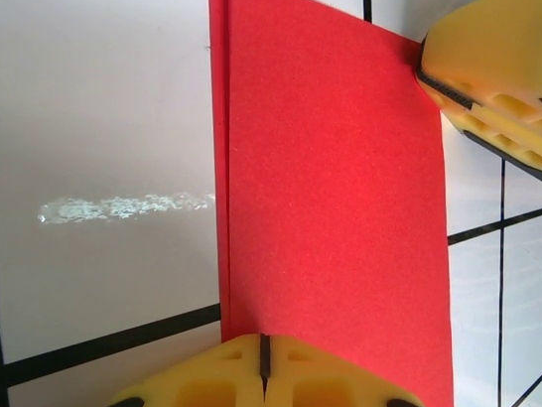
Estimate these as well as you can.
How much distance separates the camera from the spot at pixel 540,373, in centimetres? 23.2 centimetres
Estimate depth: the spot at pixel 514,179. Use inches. 7.6 inches
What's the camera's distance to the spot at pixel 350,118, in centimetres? 11.4 centimetres
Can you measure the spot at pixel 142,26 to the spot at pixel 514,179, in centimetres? 18.7 centimetres
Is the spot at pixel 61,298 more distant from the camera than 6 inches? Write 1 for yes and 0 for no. 0
